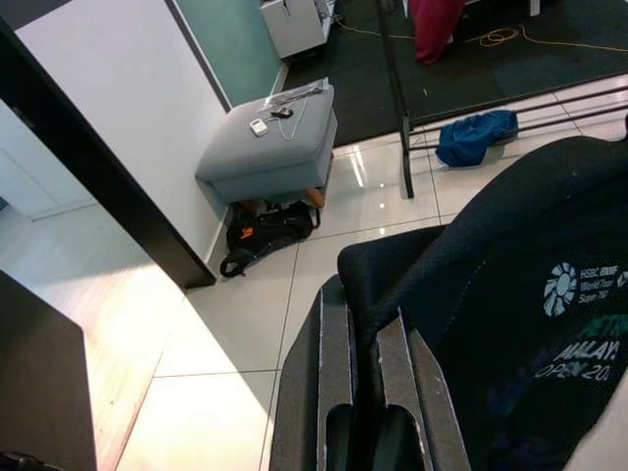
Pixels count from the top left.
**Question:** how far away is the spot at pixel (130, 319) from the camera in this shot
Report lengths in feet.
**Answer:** 5.1 feet

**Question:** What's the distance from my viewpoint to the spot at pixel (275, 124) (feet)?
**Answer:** 5.1 feet

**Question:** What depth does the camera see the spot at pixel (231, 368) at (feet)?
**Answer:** 4.1 feet

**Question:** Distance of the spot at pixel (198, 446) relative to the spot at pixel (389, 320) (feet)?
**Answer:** 4.0 feet

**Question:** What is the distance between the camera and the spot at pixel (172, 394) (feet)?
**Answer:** 4.1 feet

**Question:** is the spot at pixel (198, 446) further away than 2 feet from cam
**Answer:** yes

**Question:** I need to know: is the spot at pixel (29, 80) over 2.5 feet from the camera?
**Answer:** yes

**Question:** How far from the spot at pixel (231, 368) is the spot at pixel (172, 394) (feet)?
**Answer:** 0.7 feet

